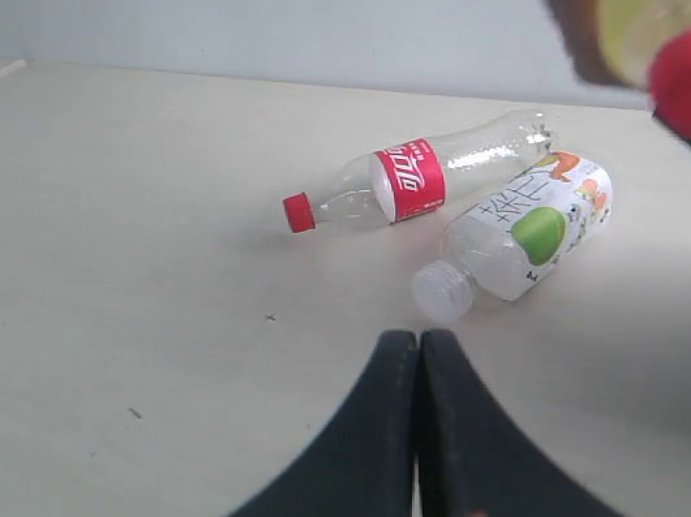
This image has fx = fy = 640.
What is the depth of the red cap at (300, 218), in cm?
53.3
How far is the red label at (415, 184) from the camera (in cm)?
55.8
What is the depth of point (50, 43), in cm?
95.7
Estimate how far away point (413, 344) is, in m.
0.109
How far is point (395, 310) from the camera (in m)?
0.476
